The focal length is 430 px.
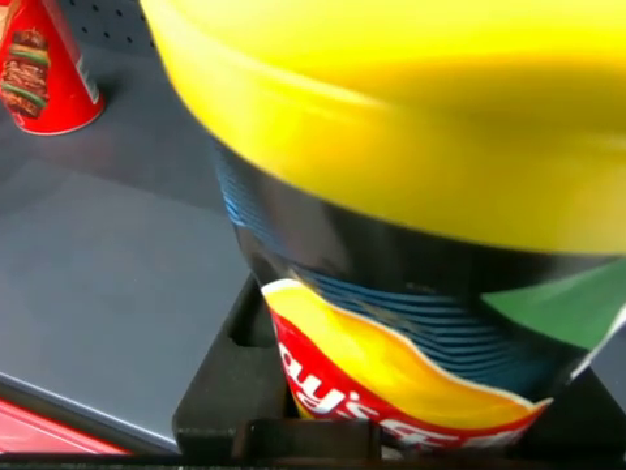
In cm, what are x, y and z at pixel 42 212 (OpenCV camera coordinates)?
(-17.8, -1.5, 29.8)

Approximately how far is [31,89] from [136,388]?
22.9 centimetres

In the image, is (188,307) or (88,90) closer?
(188,307)

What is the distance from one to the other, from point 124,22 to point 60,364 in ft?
1.028

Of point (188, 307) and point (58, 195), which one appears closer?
point (188, 307)

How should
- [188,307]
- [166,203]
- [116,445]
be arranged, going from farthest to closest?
[166,203] → [188,307] → [116,445]

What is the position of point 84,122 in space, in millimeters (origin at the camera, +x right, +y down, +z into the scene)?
(-178, -88, 351)

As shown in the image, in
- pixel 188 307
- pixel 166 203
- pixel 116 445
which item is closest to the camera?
pixel 116 445

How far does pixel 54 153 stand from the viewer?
0.335m

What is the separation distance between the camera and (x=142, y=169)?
1.070ft

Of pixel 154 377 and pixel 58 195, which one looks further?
pixel 58 195

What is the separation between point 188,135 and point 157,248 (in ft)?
0.378

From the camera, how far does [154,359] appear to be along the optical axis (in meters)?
0.231

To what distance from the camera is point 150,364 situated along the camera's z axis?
0.749 feet

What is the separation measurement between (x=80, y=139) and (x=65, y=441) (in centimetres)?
22.5

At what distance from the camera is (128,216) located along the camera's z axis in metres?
0.296

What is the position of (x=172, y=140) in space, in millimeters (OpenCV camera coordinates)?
(-109, -74, 348)

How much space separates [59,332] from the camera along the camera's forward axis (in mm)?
241

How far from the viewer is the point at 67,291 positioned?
0.258 meters

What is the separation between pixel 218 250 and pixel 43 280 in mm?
100

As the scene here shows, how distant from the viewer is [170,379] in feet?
0.733

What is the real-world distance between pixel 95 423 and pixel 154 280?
3.19 inches

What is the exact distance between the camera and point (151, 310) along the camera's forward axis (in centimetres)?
25.0
